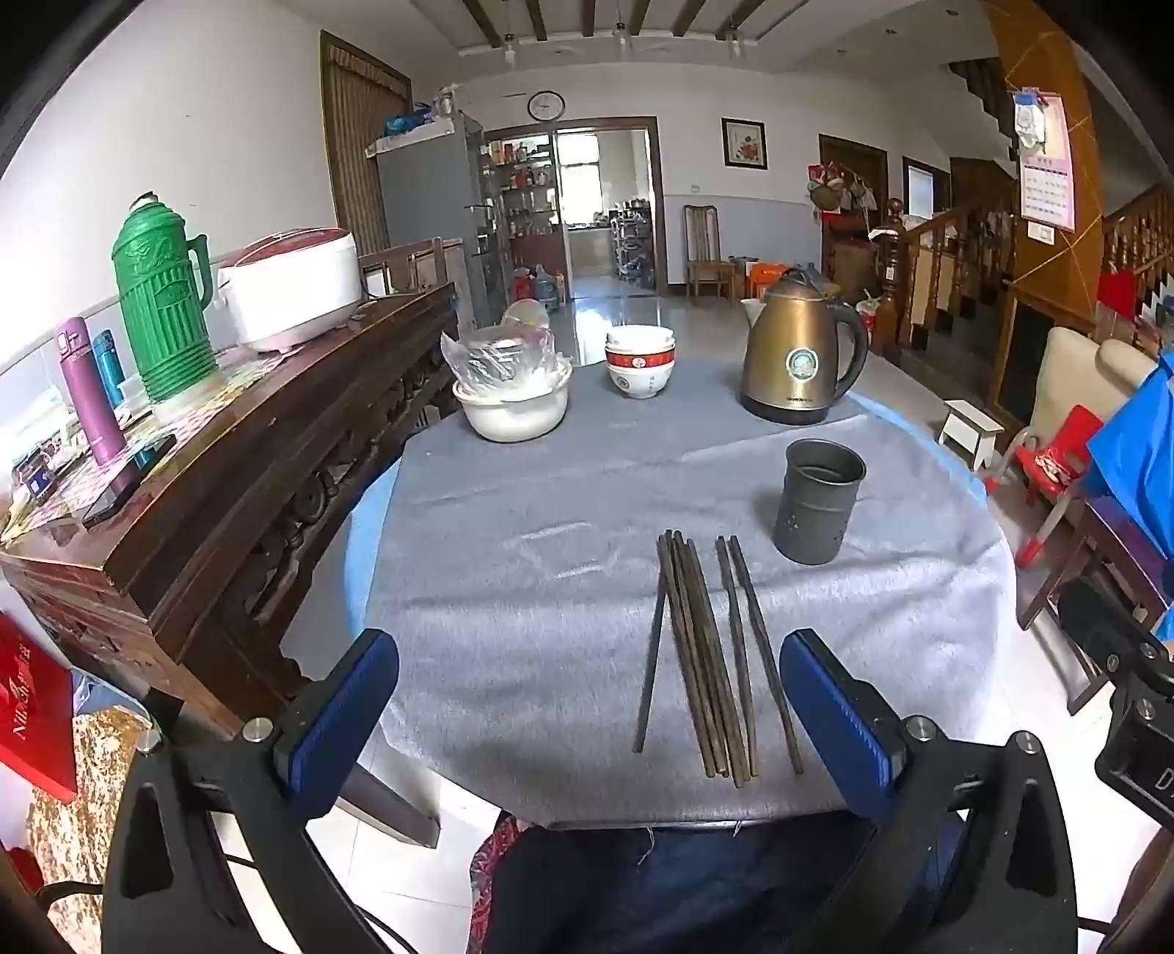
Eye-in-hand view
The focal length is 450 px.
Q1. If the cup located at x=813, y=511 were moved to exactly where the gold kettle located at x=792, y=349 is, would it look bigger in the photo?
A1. no

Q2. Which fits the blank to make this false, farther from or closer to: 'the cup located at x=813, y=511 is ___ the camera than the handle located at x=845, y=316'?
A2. farther from

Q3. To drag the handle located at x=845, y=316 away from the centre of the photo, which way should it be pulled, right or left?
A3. right

